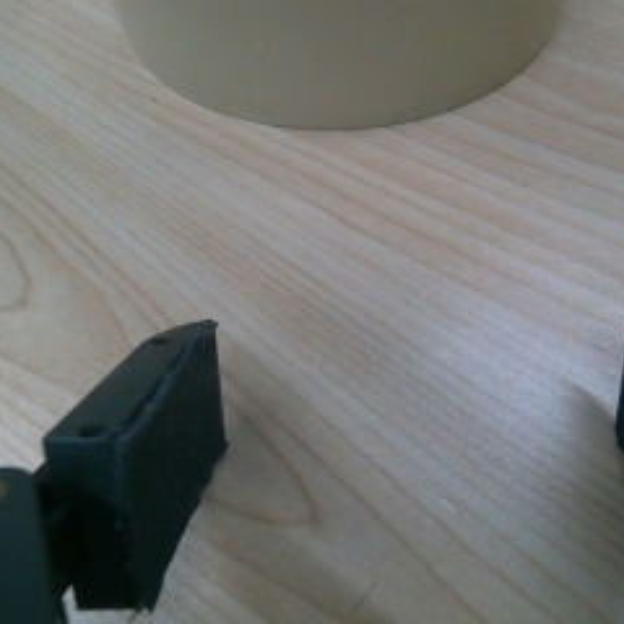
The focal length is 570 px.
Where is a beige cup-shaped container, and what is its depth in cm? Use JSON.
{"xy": [300, 63], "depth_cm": 12.4}
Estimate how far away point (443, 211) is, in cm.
12.8
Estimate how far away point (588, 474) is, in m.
0.099
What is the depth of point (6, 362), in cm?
11.0
